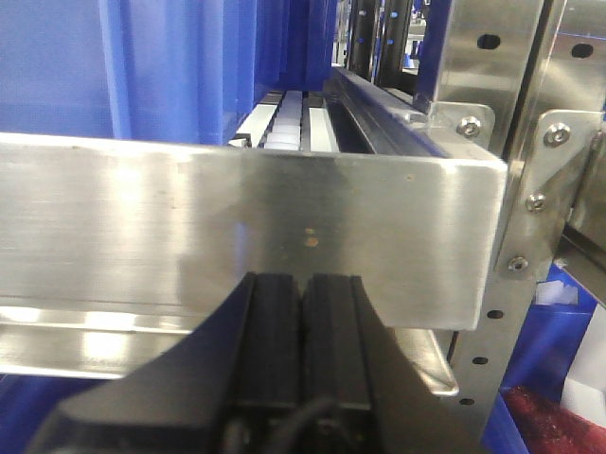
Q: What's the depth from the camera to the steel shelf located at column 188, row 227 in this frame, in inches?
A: It's about 7.2 in away.
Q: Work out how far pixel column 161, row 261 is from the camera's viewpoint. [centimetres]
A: Approximately 19.1 cm.
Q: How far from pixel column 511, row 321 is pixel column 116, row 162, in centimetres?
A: Roughly 33.0 cm.
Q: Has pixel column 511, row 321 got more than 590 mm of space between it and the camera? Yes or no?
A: No
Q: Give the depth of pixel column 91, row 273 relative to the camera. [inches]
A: 7.3 in, roughly.
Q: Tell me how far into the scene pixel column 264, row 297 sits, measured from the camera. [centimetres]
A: Maybe 10.1 cm.
